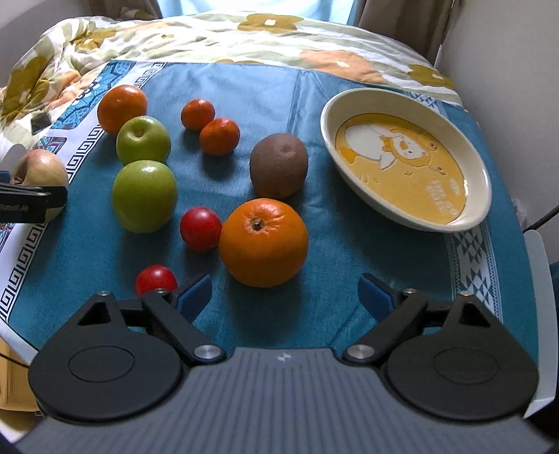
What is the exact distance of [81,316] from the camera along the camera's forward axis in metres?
0.06

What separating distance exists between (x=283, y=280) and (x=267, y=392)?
120mm

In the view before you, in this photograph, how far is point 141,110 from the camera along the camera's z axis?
0.24 metres

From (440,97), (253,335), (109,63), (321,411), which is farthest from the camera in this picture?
(440,97)

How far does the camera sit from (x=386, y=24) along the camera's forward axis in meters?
1.07

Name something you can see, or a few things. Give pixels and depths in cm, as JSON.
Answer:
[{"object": "blue cloth", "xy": [349, 279], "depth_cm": 18.9}, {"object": "kiwi", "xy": [278, 164], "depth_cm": 20.1}, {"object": "oval yellow dish", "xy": [405, 157], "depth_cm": 26.3}, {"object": "large orange", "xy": [264, 241], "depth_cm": 15.2}]

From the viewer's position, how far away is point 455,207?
23.0cm

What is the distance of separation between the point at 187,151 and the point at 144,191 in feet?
0.31

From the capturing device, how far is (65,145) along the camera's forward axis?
0.24m

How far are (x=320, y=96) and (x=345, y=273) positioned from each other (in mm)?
237

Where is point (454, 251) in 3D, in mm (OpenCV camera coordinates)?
(165, 36, 211)

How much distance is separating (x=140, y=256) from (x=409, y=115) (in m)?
0.34

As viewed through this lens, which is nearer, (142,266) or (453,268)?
(142,266)

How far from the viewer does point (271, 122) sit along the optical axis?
28.0cm

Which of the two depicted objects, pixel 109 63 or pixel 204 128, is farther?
pixel 109 63

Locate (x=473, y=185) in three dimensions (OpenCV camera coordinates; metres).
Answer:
(0.217, -0.033, 0.236)

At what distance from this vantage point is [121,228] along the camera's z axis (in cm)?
19.5

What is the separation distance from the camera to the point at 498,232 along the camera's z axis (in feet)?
0.73
